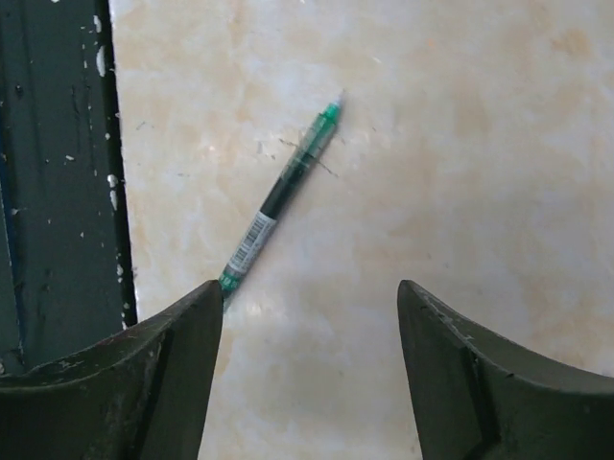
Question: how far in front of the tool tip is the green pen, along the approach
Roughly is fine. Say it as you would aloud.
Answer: Seventy-seven millimetres

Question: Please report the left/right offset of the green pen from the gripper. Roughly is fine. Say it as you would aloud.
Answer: Right: three millimetres

